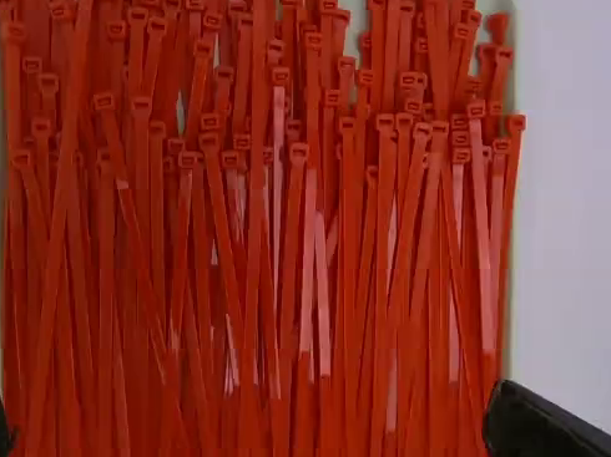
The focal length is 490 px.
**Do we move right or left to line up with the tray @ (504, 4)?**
right

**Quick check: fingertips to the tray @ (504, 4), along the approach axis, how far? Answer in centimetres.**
21.6 cm

